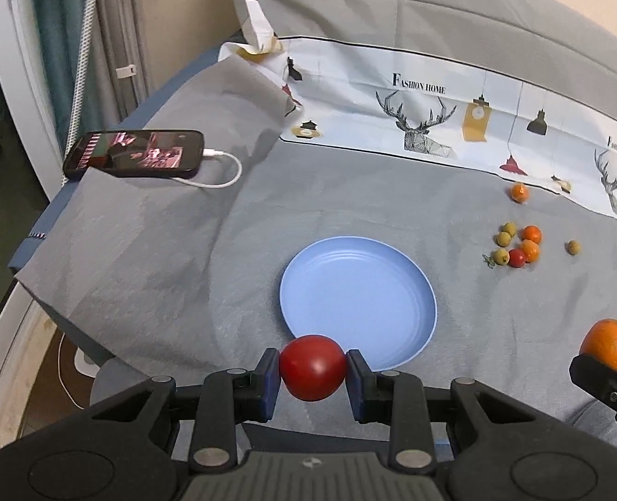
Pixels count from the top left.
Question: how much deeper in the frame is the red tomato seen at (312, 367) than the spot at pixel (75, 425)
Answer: 73 mm

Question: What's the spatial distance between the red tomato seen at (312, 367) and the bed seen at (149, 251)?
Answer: 217 mm

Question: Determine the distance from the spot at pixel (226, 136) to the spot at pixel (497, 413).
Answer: 436 mm

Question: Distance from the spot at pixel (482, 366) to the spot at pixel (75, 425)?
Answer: 441 mm

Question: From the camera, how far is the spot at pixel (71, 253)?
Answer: 242 mm

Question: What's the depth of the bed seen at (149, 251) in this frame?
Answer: 286 mm

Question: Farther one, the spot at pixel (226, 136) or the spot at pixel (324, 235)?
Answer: the spot at pixel (324, 235)

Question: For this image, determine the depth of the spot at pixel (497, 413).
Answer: 77 mm

